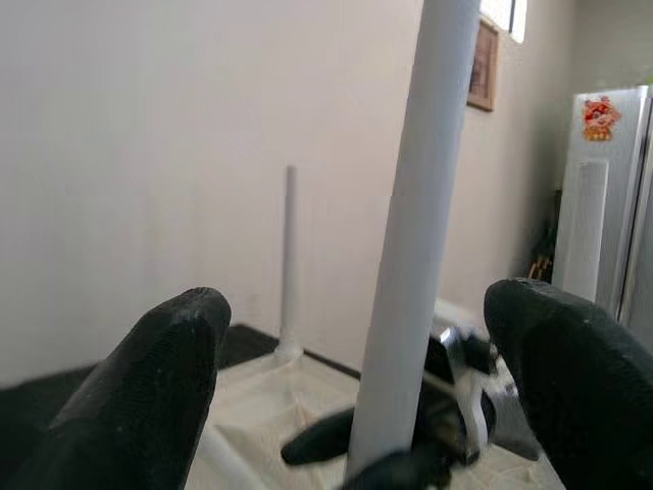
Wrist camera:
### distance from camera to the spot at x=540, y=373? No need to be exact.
roughly 3 in

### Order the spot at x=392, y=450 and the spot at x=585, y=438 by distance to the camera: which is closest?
the spot at x=585, y=438

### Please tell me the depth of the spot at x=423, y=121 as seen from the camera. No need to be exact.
roughly 6 in

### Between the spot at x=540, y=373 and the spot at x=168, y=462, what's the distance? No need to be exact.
roughly 3 in

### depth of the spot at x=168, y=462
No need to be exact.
roughly 3 in

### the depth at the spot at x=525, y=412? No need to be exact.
roughly 3 in

